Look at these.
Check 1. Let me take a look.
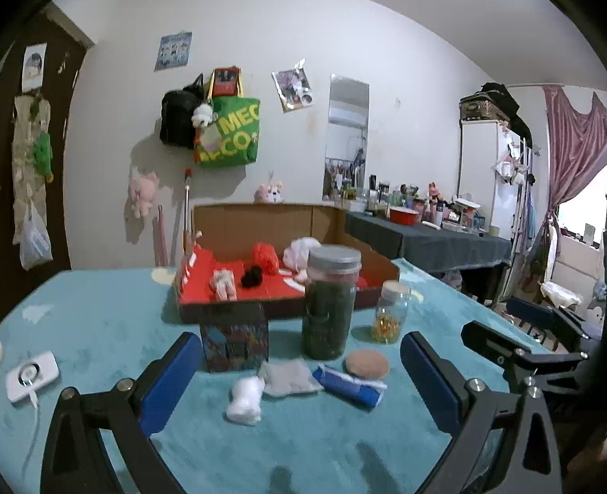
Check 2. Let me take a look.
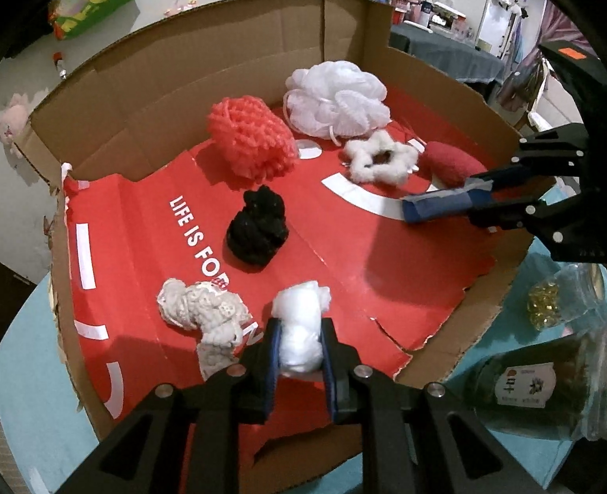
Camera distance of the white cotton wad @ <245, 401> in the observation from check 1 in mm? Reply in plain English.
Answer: The depth is 172 millimeters.
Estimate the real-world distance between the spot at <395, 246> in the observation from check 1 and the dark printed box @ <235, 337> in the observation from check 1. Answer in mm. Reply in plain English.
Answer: About 879 millimeters apart.
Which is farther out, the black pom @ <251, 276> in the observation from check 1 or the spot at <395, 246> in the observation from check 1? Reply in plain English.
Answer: I'd go with the spot at <395, 246> in the observation from check 1.
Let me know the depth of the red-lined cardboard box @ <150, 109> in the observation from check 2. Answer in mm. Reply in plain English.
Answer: I'd say 150 millimeters.
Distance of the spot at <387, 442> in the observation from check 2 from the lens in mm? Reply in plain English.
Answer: Maybe 43 millimeters.
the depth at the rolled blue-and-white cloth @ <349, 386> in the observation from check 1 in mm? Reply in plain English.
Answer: Its depth is about 205 millimeters.
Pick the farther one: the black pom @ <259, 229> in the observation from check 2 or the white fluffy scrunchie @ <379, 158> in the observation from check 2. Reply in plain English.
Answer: My answer is the white fluffy scrunchie.
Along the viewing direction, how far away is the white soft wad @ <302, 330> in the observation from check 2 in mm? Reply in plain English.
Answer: 105 millimeters.
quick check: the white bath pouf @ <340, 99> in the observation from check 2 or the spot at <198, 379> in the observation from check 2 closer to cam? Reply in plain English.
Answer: The spot at <198, 379> in the observation from check 2 is closest.
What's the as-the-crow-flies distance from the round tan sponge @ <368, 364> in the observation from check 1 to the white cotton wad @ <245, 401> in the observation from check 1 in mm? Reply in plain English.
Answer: The distance is about 144 millimeters.
